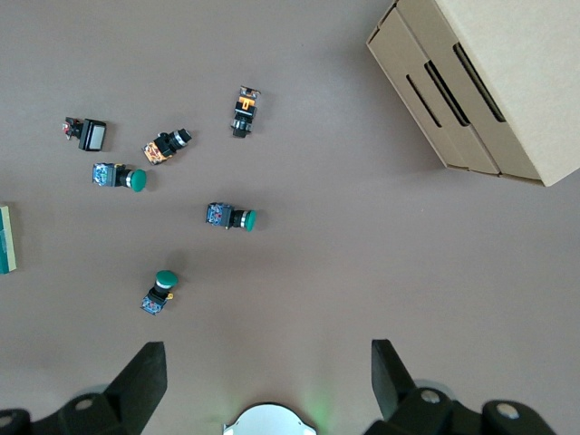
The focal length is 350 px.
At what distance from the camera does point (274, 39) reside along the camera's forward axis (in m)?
0.55

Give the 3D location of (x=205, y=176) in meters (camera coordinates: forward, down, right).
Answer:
(0.600, -0.073, -0.149)

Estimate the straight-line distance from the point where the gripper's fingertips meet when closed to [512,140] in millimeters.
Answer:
325

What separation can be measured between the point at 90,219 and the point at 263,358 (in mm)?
410

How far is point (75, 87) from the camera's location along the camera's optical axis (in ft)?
1.88

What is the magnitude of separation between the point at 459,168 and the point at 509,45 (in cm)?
23.6

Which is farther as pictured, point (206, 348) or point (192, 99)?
point (206, 348)

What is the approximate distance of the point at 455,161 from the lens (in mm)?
533

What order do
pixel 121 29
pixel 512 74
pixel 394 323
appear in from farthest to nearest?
pixel 394 323 > pixel 121 29 > pixel 512 74

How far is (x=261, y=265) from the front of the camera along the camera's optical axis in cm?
63.5

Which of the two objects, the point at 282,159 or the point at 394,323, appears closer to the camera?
the point at 282,159

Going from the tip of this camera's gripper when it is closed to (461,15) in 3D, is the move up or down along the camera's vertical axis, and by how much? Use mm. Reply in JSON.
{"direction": "up", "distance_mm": 242}

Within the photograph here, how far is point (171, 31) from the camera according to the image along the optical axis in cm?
55.0

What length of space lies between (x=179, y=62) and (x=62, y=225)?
0.36 meters

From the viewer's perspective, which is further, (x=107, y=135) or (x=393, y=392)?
(x=107, y=135)

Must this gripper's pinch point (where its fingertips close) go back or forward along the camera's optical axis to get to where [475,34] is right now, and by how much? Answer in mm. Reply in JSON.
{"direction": "forward", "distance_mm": 150}

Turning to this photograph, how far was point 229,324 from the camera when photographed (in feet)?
2.17

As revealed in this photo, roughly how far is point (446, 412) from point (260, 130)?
0.53 metres

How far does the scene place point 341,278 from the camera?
0.64 metres

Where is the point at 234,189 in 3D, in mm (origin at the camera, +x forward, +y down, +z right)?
(605, -50, -100)

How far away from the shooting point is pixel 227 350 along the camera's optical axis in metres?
0.68

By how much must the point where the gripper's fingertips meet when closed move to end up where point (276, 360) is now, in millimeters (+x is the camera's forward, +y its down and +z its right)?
(513, 214, -19)

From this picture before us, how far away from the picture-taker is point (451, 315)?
647 mm

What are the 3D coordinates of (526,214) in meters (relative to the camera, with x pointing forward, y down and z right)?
(0.601, -0.008, 0.405)

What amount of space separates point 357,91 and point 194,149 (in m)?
0.29

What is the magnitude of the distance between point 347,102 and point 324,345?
0.44 metres

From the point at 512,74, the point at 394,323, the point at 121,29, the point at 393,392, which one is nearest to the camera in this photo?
the point at 393,392
